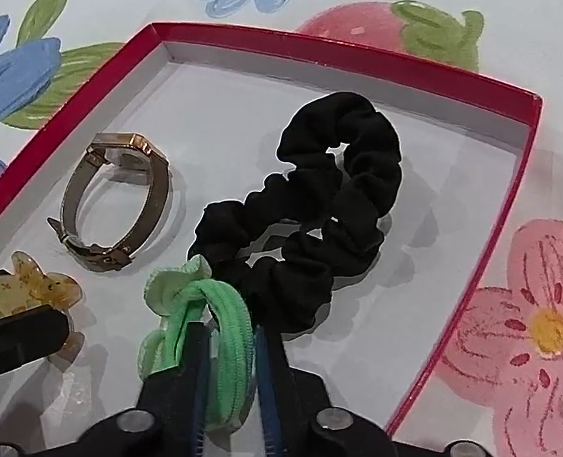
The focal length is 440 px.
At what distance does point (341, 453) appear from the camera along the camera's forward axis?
0.227 feet

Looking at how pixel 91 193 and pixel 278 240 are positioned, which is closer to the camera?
pixel 278 240

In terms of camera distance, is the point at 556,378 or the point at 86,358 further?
the point at 86,358

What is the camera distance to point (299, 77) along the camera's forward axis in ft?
0.64

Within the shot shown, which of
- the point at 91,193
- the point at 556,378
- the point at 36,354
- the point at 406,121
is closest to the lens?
the point at 556,378

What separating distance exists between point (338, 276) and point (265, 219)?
3.1 cm

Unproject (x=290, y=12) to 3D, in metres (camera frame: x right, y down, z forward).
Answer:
(0.007, -0.116, 0.218)

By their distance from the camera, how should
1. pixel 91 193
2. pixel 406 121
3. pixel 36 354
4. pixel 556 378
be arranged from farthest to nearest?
pixel 91 193
pixel 406 121
pixel 36 354
pixel 556 378

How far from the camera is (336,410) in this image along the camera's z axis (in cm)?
8.0

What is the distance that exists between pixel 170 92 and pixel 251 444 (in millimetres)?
176

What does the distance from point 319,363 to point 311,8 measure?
177mm

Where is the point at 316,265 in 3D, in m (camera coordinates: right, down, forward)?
(0.011, 0.011, 0.133)

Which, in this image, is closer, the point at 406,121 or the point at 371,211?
the point at 371,211

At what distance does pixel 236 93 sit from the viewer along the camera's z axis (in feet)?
0.67

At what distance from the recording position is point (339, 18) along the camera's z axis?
20.0cm

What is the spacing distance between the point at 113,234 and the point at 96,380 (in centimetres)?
6.5

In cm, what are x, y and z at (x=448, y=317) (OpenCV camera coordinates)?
(5.2, 2.7, 12.8)

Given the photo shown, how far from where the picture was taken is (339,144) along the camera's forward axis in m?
0.15

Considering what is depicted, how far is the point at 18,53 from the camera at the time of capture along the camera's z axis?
0.27 m

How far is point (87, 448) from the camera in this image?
0.210ft

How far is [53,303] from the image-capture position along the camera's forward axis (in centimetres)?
15.7

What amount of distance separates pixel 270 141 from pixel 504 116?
0.10 metres

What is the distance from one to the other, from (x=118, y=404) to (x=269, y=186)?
0.10 m
